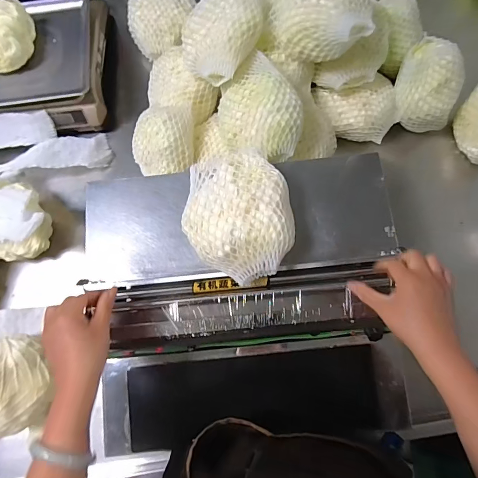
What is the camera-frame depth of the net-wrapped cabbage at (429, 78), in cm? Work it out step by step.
Edges: (443, 38), (414, 132)
Real span across the view: about 19.6 cm
Span in the image = sqrt((443 - 414)^2 + (132 - 38)^2) = 98 px
Focal length: about 350 px
Distance = focal length * real span / span in the image = 350 * 19.6 / 98 = 70.0 cm
